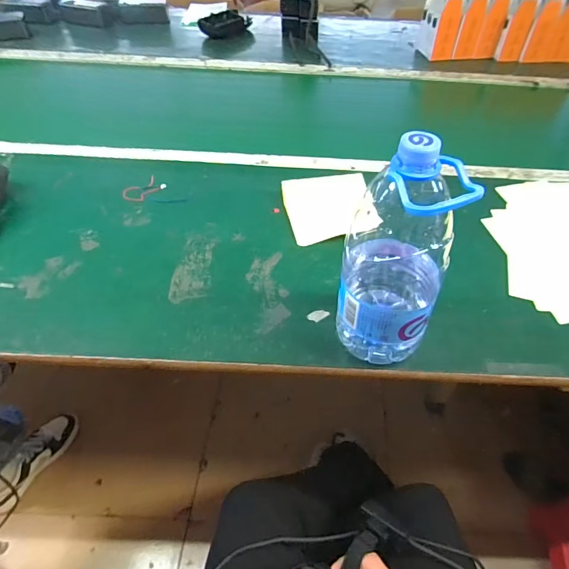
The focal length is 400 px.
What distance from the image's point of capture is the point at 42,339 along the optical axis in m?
0.508

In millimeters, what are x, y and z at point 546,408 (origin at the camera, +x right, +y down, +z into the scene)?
(694, 329, 1014)

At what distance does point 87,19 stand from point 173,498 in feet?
4.555

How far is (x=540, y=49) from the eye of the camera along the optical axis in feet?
3.256

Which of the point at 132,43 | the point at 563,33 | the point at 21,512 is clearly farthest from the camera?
the point at 132,43

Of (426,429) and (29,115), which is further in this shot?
(29,115)

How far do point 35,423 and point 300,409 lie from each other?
72.1cm

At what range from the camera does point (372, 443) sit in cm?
125.3

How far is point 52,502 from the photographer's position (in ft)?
3.636

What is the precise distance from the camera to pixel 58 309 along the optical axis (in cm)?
53.6

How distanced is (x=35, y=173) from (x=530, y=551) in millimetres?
1348

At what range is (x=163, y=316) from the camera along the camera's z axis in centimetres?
51.8

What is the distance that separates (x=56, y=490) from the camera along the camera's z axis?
1.123 meters

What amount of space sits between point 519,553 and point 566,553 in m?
0.133

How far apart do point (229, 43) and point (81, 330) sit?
1.078m

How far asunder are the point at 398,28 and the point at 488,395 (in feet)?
3.751

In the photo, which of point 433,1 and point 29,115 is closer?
point 433,1

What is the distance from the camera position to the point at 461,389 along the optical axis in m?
1.160

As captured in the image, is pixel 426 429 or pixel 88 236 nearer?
pixel 88 236

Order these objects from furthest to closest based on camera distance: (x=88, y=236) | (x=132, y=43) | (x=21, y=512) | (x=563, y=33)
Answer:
(x=132, y=43) > (x=21, y=512) > (x=563, y=33) > (x=88, y=236)

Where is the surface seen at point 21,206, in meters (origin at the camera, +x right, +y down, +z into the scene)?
(-0.406, -0.123, 0.670)

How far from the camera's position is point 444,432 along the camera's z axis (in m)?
1.179

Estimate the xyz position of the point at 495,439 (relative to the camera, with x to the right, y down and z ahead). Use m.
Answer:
(0.583, 0.427, 1.072)
